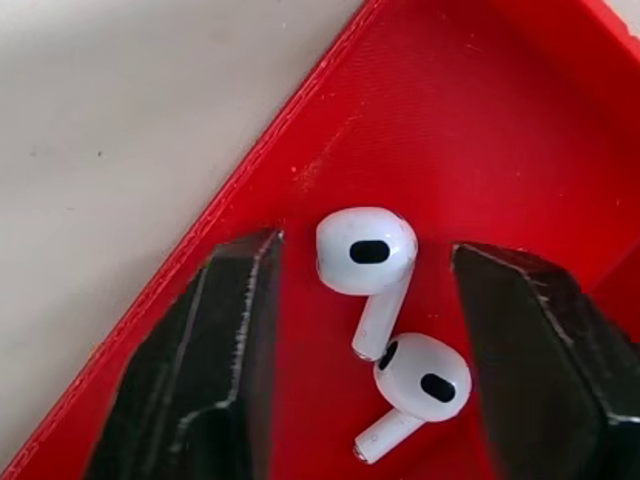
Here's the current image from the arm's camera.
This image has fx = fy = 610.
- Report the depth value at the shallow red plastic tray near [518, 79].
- Close to 4.0 in.
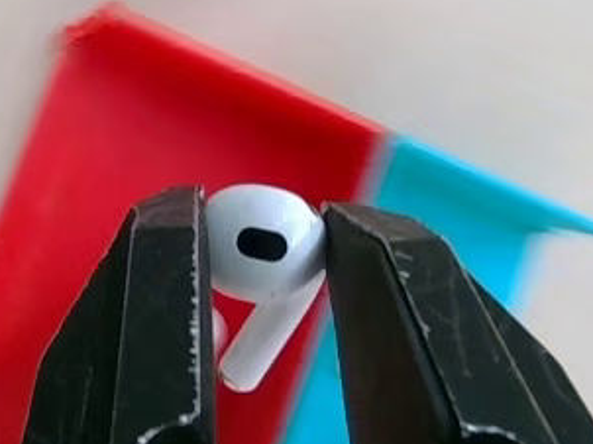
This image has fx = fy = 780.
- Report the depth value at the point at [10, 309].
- Close to 7.1 in.
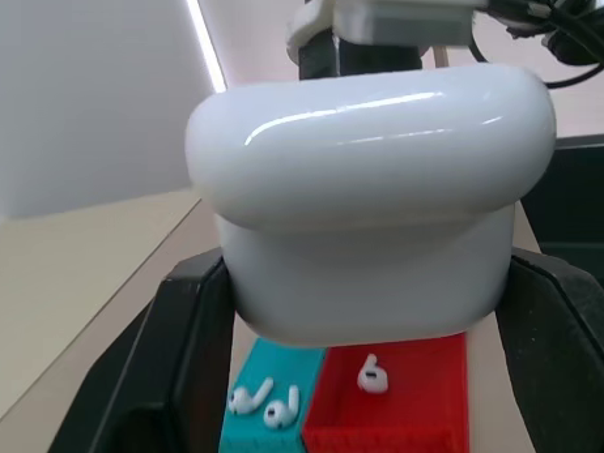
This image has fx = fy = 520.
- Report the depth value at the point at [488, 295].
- Close to 3.4 in.
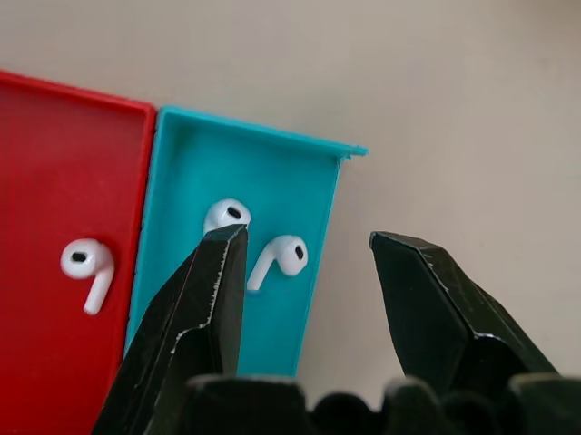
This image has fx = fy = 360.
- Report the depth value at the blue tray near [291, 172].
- Close to 6.1 in.
